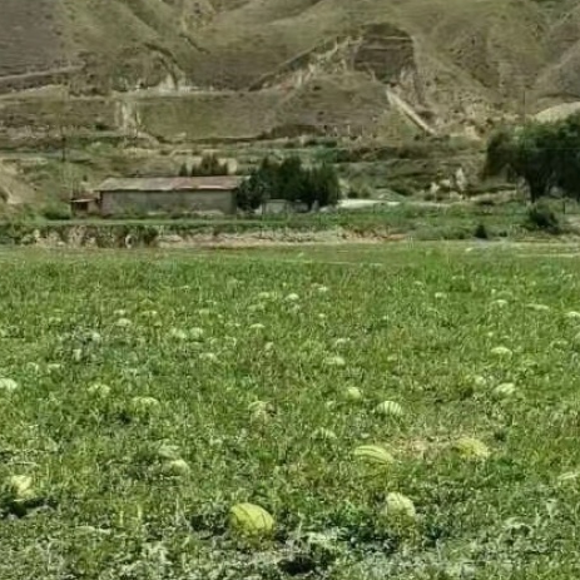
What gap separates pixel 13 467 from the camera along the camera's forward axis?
8647mm

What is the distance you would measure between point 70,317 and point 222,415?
7106mm

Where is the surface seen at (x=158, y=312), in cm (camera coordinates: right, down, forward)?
(-193, 33, 1780)

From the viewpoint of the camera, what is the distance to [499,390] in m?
11.5

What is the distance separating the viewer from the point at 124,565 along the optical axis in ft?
22.3

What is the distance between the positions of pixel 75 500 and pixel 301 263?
23.7 meters

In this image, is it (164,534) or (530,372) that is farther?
(530,372)

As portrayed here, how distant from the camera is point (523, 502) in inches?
313

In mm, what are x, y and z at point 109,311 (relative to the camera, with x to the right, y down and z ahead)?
(-2654, 314, 17866)

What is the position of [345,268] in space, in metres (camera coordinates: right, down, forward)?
(1.31, -0.51, 29.11)

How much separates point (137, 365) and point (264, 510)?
5491mm

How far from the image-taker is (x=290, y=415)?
10.4 metres

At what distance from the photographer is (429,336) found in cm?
1543

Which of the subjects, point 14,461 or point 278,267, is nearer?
point 14,461

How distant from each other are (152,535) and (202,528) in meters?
0.37

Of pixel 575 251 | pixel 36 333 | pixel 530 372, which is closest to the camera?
pixel 530 372

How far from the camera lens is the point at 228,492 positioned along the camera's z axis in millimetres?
8092

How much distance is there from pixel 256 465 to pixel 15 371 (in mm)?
4247

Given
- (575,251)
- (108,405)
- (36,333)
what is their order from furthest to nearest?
(575,251), (36,333), (108,405)

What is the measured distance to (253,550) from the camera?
7.19 metres

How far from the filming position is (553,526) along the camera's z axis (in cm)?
745

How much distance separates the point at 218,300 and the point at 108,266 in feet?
29.5

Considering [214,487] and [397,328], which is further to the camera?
[397,328]
